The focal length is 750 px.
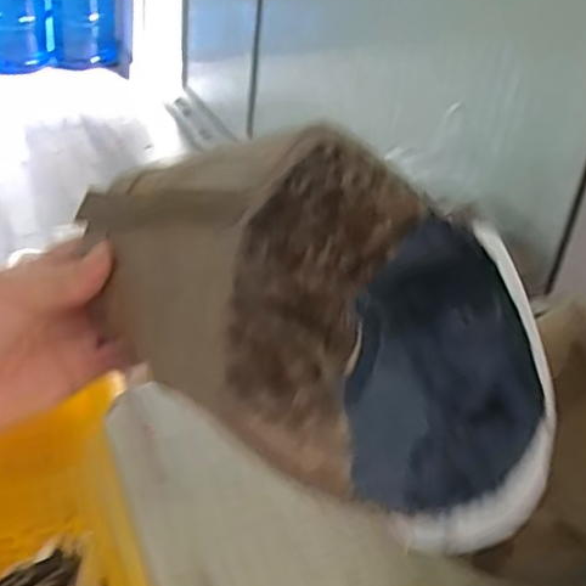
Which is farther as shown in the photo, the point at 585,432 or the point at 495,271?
the point at 585,432

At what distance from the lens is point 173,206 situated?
337mm

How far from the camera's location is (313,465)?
34.8 cm

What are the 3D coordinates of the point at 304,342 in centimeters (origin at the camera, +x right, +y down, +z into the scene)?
(0.5, 2.5, 39.9)

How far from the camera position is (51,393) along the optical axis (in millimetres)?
360

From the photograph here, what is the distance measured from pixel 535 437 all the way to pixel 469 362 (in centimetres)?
5.4

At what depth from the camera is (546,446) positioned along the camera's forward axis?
444 millimetres

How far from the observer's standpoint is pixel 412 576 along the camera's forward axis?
22.50 inches

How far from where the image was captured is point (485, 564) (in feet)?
1.92

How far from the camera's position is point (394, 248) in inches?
15.91

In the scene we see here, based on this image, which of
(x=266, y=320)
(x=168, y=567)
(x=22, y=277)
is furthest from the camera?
(x=168, y=567)

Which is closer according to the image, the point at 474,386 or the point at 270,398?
the point at 270,398

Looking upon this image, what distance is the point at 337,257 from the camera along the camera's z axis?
406 mm

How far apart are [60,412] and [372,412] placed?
877 mm

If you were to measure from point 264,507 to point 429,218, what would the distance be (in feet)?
0.96

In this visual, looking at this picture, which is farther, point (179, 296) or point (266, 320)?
point (266, 320)

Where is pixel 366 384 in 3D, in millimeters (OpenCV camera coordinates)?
(38, 48, 412)

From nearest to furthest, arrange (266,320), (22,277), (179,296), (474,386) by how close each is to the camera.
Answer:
(179,296) → (22,277) → (266,320) → (474,386)

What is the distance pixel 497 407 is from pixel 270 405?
0.15 metres

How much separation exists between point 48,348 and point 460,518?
0.22m

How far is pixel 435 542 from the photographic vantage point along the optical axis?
375 millimetres

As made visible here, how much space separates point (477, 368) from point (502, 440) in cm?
4.1

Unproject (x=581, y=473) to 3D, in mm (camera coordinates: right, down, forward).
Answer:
(171, 106, 482)
